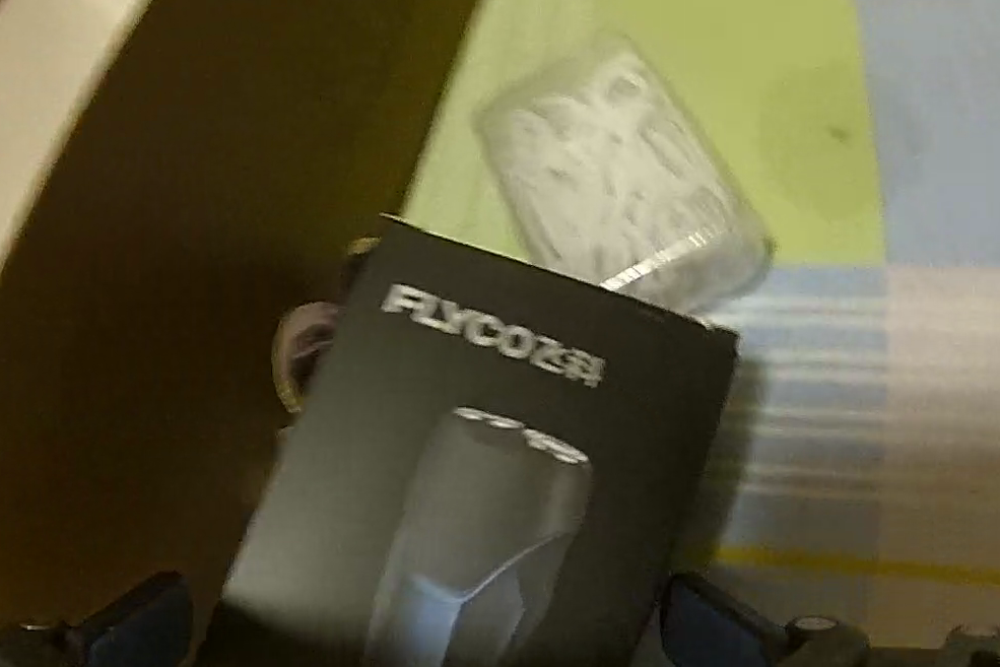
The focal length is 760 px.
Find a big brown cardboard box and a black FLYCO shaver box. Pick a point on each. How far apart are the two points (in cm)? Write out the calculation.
Big brown cardboard box: at (191, 204), depth ≈ 18.8 cm
Black FLYCO shaver box: at (463, 498), depth ≈ 12.9 cm
Gap across the image ≈ 9.6 cm
Depth gap = 18.8 - 12.9 = 5.9 cm
Straight-line distance = √(gap across the image² + depth gap²) = √(9.6² + 5.9²) = 11.3 cm
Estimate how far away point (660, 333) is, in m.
0.141
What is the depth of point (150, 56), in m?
0.168
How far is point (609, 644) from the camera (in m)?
0.130
